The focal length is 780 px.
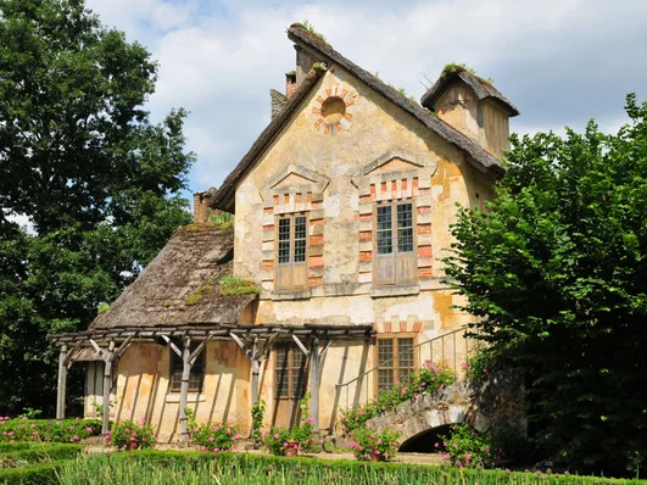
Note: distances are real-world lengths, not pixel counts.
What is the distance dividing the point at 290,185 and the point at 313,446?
708 centimetres

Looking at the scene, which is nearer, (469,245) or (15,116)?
(469,245)

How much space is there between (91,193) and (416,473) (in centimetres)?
2299

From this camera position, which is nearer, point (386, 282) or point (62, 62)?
point (386, 282)

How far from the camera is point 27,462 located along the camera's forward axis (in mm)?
14387

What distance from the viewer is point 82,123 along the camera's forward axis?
30401 mm

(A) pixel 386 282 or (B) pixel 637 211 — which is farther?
(A) pixel 386 282

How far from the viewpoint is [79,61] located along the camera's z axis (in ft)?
94.5

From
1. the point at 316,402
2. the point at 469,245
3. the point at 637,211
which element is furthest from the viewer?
the point at 316,402

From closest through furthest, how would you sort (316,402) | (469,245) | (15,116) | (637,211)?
(637,211) → (469,245) → (316,402) → (15,116)

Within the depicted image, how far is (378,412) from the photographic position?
17.0 m

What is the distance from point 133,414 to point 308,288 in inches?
234

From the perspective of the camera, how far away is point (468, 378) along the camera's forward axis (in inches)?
625

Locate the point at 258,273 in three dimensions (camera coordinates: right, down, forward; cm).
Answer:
(-167, 81, 2022)

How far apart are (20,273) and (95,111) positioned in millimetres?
6901

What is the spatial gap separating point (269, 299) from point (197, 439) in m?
4.51

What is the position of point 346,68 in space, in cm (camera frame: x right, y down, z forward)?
(59, -441, 1988)

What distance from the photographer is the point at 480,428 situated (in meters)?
15.0

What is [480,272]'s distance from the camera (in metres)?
13.6

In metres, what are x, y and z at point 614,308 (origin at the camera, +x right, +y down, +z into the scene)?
(4.48, 1.02, 12.13)

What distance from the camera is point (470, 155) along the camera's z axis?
17.8 m

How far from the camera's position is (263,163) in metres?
20.8

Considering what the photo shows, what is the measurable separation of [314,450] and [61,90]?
18.1m
